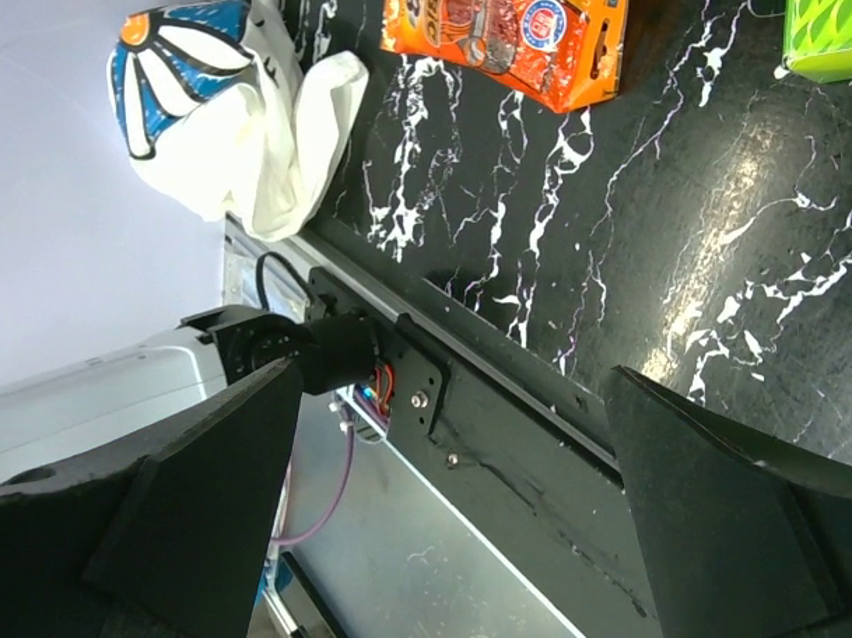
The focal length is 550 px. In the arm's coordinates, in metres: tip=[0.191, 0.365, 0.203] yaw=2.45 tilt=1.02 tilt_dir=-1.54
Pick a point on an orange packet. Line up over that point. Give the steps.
Orange packet: at (546, 35)
Spot straight below the gripper: (723, 299)
Gap right in the picture ≈ -0.089 m
Gap up in the picture ≈ 0.137 m
Picture right, in the arm's axes = (cos(yaw), sin(yaw)) = (cos(2.45), sin(2.45)) = (-0.770, 0.638)
Picture up, in the arm's axes = (-sin(yaw), cos(yaw)) = (-0.638, -0.770)
Move = gap right × picture right + gap up × picture up = -0.089 × (-0.770, 0.638) + 0.137 × (-0.638, -0.770) = (-0.019, -0.162) m
Goal = tip + move = (0.191, 0.365) + (-0.019, -0.162) = (0.172, 0.203) m
Length of the move = √((-0.019)² + (-0.162)²) = 0.163 m
Lined up to begin with (within 0.02 m)? 0.163 ≥ 0.02, so no
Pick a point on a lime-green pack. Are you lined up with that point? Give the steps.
Lime-green pack: at (841, 7)
Spot straight below the gripper: (723, 299)
Gap right in the picture ≈ 0.052 m
Gap up in the picture ≈ 0.110 m
Picture right, in the arm's axes = (cos(yaw), sin(yaw)) = (cos(2.45), sin(2.45)) = (-0.770, 0.638)
Picture up, in the arm's axes = (-sin(yaw), cos(yaw)) = (-0.638, -0.770)
Move = gap right × picture right + gap up × picture up = 0.052 × (-0.770, 0.638) + 0.110 × (-0.638, -0.770) = (-0.110, -0.052) m
Goal = tip + move = (0.191, 0.365) + (-0.110, -0.052) = (0.081, 0.313) m
Length of the move = √((-0.110)² + (-0.052)²) = 0.122 m
Lined up (within 0.02 m)? 0.122 ≥ 0.02, so no
